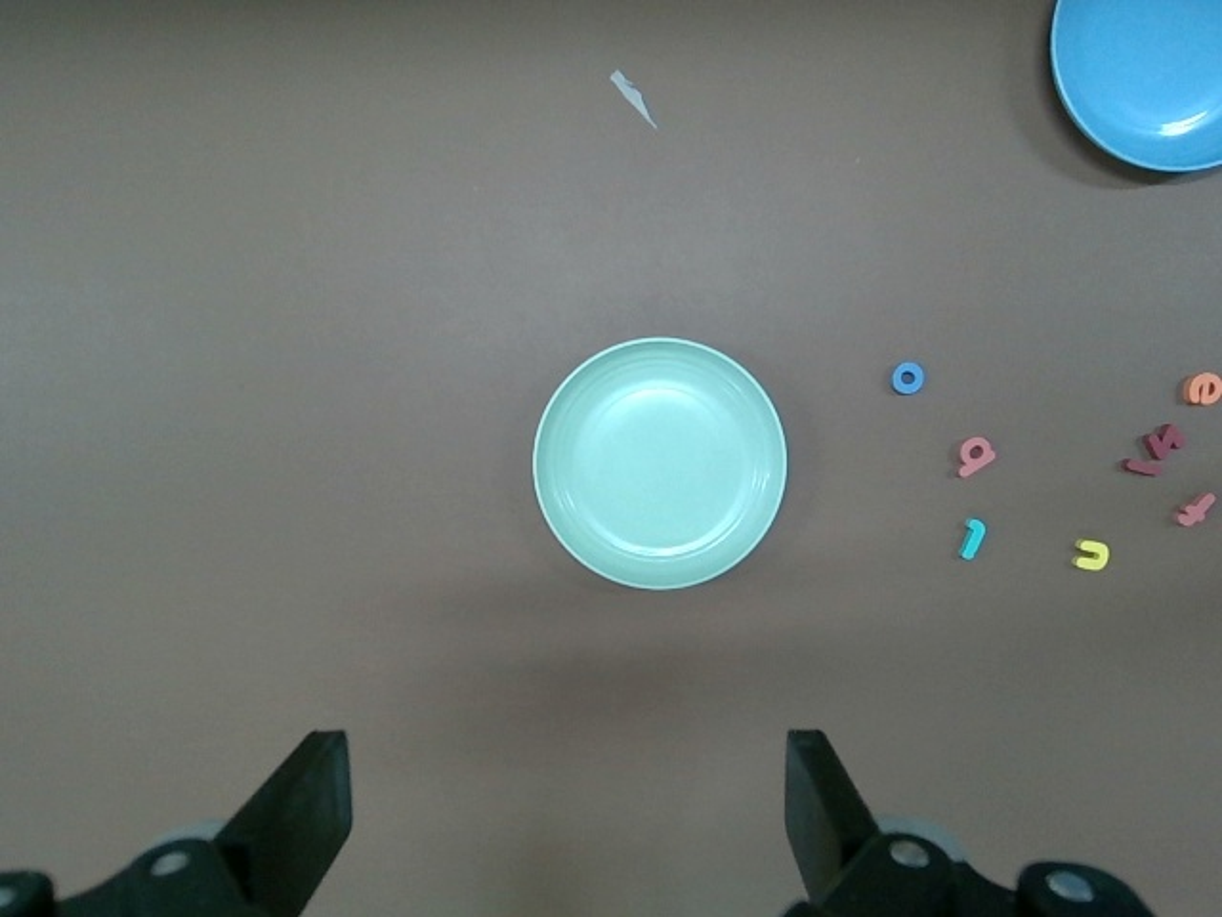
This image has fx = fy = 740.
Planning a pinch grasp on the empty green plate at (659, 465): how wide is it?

About 7.8 in, judging by the image.

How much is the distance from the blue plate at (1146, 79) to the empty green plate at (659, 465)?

18.7 in

